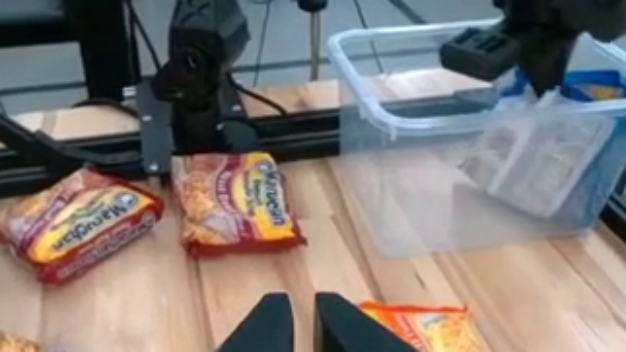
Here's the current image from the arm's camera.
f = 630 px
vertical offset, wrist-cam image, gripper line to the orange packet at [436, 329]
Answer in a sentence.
The gripper-frame vertical offset from the gripper line to the orange packet at [436, 329] comes out to 0.189 m down.
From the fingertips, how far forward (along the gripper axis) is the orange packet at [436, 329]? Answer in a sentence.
Measured along the approach axis, the fingertips are short of the orange packet at [436, 329] by 0.303 m.
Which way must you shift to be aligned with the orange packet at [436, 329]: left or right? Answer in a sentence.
Aligning the TCP with the orange packet at [436, 329] requires a shift to the right.
